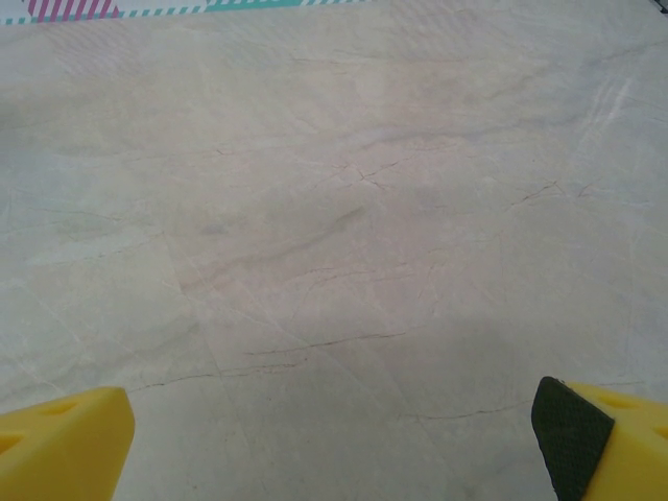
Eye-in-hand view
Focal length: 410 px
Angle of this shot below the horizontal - 53 deg
